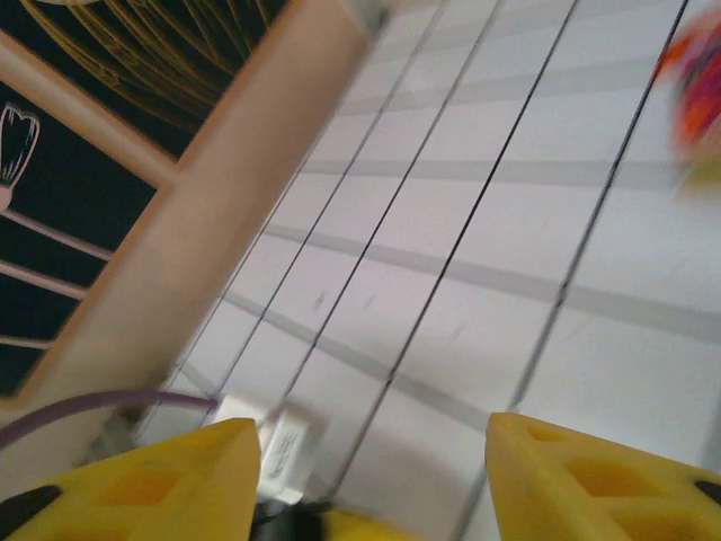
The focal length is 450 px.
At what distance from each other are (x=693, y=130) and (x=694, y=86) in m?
0.032

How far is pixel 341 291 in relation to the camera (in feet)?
1.442

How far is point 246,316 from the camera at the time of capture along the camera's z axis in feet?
1.695

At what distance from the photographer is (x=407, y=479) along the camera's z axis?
0.303 metres

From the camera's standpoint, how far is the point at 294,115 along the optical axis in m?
0.689

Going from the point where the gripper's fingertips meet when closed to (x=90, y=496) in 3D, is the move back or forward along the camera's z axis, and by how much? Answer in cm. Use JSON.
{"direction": "back", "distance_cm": 3.1}

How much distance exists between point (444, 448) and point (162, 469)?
259 mm

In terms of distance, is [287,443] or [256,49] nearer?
[287,443]

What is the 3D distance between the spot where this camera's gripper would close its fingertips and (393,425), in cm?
25.1

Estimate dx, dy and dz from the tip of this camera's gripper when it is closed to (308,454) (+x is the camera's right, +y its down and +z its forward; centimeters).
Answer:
(-2.7, 5.1, 11.9)

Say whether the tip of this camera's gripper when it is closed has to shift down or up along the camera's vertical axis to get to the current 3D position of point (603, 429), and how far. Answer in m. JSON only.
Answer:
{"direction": "down", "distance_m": 0.053}

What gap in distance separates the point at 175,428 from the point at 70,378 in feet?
0.586

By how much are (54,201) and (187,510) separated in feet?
1.894

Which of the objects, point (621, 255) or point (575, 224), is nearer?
point (621, 255)

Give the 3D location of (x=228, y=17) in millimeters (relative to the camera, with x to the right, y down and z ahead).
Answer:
(-181, -354, 606)

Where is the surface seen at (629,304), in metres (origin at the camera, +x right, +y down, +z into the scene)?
(0.166, 0.018, 0.273)

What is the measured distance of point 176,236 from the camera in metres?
0.609

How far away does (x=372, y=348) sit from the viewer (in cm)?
37.9

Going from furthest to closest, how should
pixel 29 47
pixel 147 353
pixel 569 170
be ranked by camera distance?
pixel 147 353, pixel 29 47, pixel 569 170

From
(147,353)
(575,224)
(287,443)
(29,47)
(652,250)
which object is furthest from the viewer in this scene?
(147,353)

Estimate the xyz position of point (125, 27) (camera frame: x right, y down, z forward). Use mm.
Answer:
(-283, -298, 531)

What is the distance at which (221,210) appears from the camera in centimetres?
64.0

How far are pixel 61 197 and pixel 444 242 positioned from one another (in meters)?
0.450

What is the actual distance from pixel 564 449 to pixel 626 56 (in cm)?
41.1

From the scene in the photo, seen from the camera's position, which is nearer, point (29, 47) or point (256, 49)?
point (29, 47)

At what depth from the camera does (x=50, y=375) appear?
54.4 cm

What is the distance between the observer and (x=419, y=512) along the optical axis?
0.287m
